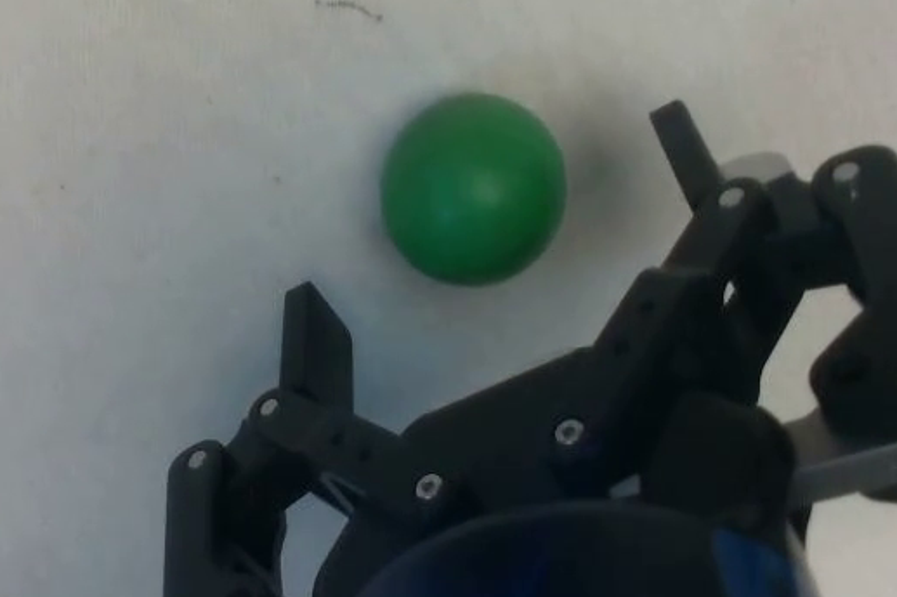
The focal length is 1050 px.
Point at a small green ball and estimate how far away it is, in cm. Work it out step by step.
Position in the image: (472, 188)
Edges: (472, 94), (472, 283)
Apparent size = 283 - 94 = 189 px
Physical size ≈ 4.4 cm
Distance from the camera = focal length · physical size / apparent size = 1050 · 4.4 / 189 = 24.4 cm
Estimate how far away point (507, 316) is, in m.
0.302
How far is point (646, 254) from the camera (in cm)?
29.5
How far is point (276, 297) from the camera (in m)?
0.286
